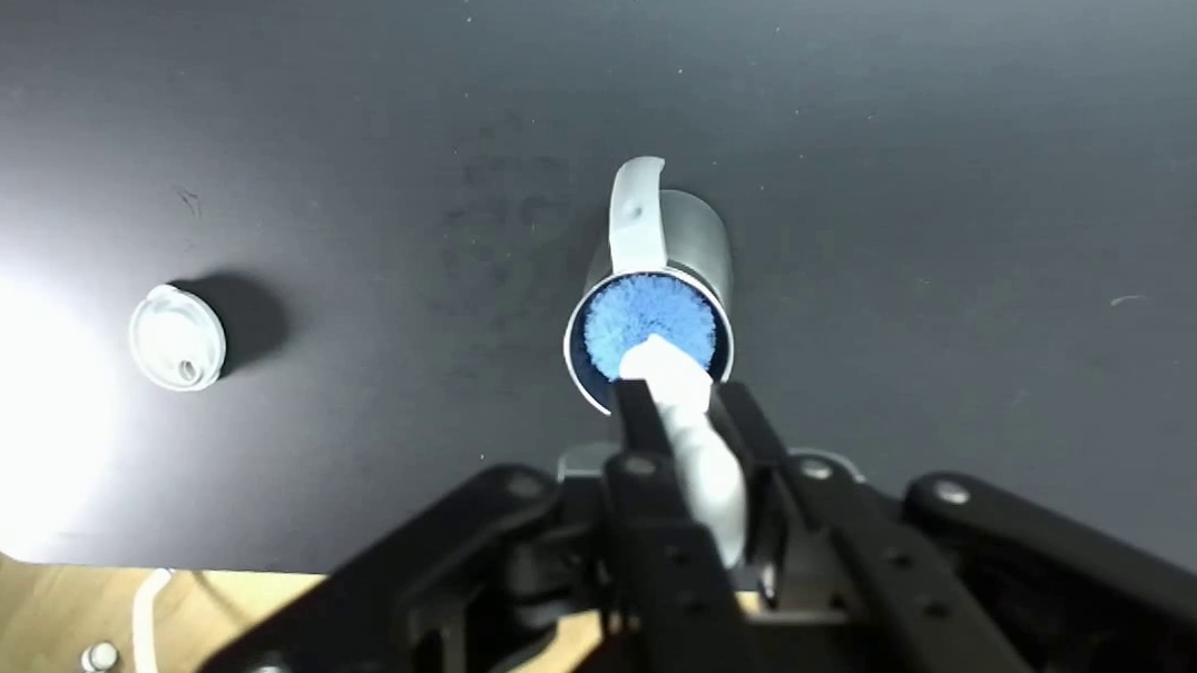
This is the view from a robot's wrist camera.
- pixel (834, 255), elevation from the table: 0.000 m
